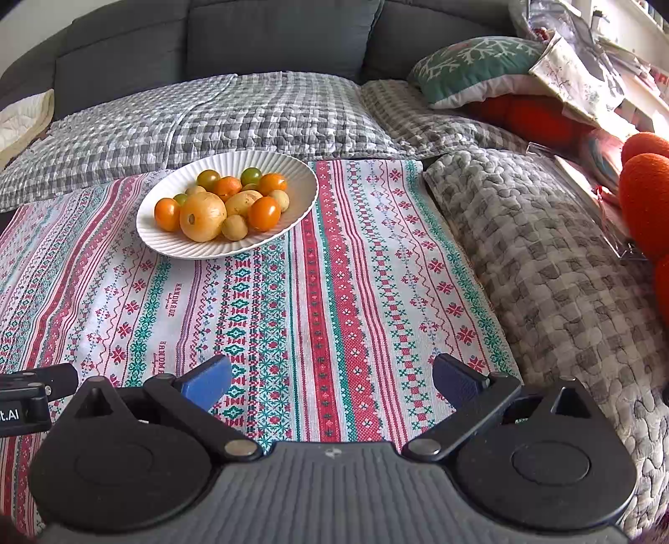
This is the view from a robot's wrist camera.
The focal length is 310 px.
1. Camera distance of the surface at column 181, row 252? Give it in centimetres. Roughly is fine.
The surface at column 181, row 252 sits about 27 centimetres away.
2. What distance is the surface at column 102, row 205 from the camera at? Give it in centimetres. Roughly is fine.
Depth: 37 centimetres.
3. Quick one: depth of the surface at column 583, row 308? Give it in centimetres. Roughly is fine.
Estimated at 20 centimetres.
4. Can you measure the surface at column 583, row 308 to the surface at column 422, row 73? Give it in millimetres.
roughly 550 millimetres
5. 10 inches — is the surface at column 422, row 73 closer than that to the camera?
No.
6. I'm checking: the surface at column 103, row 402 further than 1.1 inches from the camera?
Yes.
